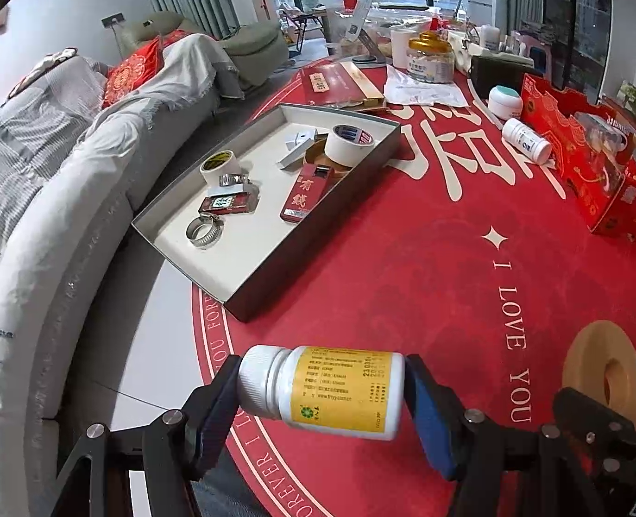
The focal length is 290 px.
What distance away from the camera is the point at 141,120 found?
833mm

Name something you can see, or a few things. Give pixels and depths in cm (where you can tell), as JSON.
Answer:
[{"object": "grey tray", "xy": [256, 268]}, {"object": "white pill bottle", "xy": [330, 391], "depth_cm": 8.8}]

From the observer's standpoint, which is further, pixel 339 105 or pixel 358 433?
pixel 339 105

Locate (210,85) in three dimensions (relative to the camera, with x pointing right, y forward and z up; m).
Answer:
(-0.533, 1.168, 0.881)

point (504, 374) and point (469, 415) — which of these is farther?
point (504, 374)

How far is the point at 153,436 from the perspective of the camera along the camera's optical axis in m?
0.057

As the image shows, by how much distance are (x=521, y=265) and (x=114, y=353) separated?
3.432 feet

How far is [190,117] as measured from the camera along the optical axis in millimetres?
1165

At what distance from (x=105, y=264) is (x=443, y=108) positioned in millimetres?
1015

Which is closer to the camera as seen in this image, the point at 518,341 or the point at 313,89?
the point at 518,341

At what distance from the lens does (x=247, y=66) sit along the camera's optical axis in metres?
1.445

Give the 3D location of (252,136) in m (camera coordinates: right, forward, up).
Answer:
(-0.097, 0.393, 0.184)

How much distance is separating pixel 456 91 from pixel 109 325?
120.0 centimetres

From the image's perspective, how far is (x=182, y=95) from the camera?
40.24 inches

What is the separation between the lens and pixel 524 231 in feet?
0.765

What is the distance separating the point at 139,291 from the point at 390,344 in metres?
0.942

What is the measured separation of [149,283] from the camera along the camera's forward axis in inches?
34.05

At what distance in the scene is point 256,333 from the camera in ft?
0.726
